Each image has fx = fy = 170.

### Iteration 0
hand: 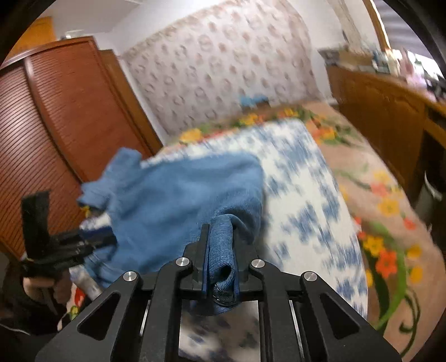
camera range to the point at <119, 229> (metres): 0.252
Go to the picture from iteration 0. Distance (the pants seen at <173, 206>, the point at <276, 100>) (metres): 2.075

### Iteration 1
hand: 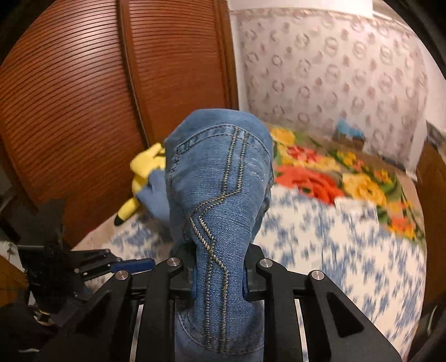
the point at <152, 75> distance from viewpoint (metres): 0.689
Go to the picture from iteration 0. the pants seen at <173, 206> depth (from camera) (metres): 0.233
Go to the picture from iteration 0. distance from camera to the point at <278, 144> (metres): 0.337
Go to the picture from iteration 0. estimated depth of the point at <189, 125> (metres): 2.293
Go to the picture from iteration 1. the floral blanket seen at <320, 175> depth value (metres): 0.837
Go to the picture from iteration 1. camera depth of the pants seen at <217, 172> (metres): 0.090
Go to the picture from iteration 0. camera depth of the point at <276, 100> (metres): 1.842
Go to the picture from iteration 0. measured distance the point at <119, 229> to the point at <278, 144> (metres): 0.344
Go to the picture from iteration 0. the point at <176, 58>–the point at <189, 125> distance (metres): 0.973
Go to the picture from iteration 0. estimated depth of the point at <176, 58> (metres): 1.682
